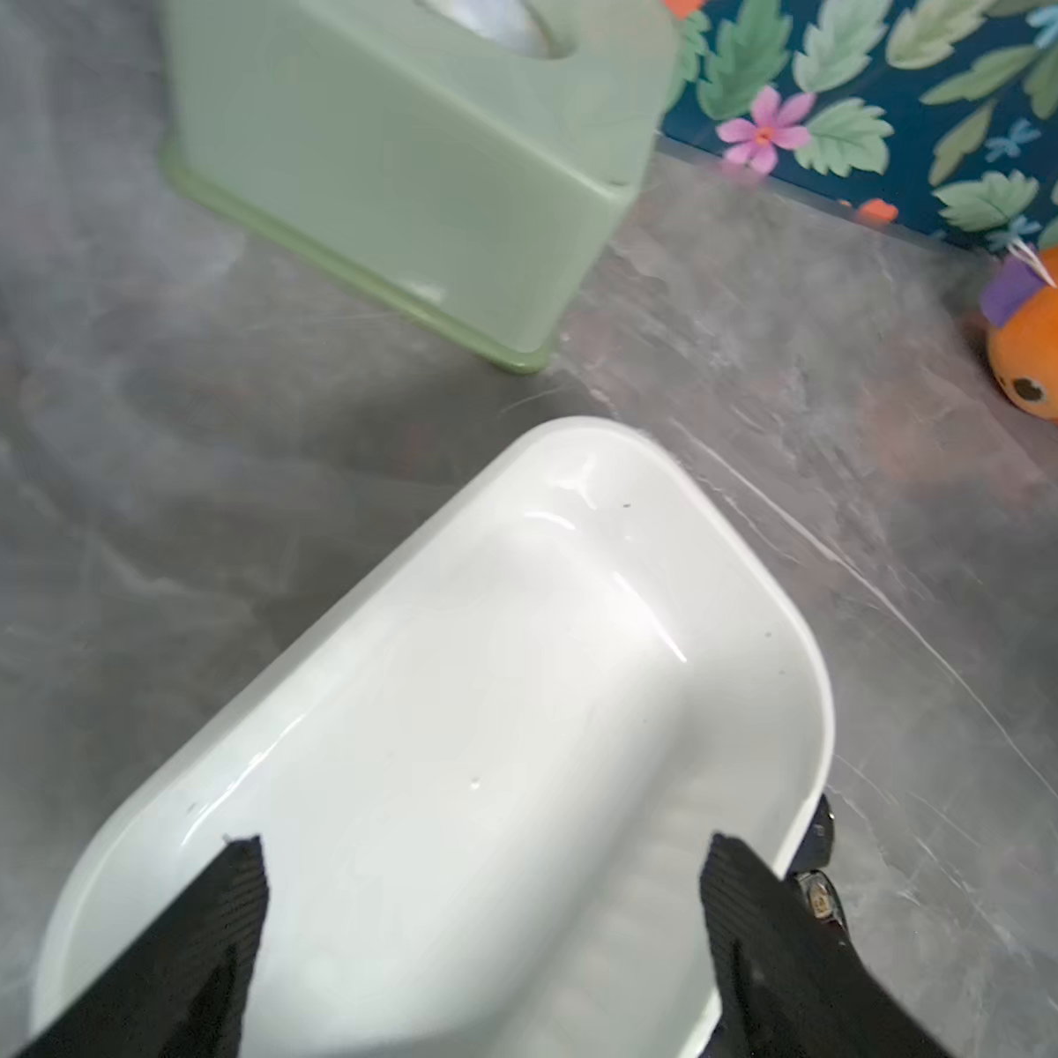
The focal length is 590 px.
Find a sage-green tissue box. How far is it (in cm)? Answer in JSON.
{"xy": [433, 160], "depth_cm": 21.1}
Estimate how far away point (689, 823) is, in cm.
25.3
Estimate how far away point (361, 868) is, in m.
0.216
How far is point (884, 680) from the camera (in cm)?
32.8
